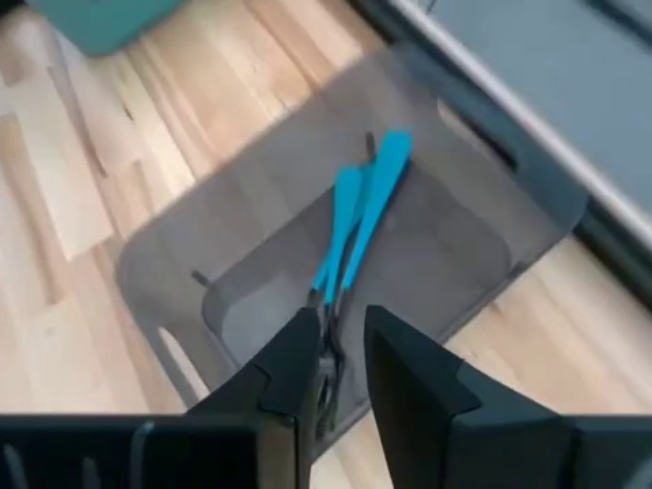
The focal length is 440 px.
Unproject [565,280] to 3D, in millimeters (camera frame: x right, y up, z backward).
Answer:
(135, -20, -254)

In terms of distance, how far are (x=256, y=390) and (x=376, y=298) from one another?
0.207 m

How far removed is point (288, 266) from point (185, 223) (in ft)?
0.279

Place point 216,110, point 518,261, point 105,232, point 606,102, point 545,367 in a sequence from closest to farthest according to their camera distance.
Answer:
point 545,367
point 518,261
point 606,102
point 105,232
point 216,110

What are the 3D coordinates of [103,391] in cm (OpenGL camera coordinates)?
(-14.2, -9.4, -27.3)

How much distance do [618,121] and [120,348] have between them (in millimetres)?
349

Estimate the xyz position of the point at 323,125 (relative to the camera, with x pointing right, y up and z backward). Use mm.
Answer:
(-2, 86, -321)

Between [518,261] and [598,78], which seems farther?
[598,78]

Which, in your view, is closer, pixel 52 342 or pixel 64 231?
pixel 52 342

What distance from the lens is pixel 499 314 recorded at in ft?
0.833

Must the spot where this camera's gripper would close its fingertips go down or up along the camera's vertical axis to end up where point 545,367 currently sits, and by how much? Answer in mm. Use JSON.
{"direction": "down", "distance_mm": 47}

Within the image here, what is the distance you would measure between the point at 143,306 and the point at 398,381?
25.2 centimetres

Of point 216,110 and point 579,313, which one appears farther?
point 216,110

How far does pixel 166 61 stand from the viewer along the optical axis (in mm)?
370

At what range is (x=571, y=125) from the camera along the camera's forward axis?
11.28 inches

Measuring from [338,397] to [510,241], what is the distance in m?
0.136

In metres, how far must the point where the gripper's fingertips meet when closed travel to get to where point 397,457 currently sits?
0.035

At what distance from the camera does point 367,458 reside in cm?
23.7

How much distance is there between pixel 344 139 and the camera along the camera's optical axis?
0.314 meters

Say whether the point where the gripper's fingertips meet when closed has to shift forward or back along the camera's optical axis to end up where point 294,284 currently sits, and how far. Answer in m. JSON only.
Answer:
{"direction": "forward", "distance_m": 0.170}

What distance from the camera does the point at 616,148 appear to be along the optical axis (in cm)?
27.6

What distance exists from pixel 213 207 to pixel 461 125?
0.587ft

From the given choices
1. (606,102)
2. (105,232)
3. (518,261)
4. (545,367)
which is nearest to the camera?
(545,367)

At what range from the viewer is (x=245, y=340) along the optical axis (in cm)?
27.1

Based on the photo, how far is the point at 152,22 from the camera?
1.225 feet

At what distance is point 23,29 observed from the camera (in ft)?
1.370

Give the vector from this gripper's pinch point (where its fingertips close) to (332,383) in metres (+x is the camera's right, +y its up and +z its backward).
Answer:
(-0.002, -0.059, -0.137)
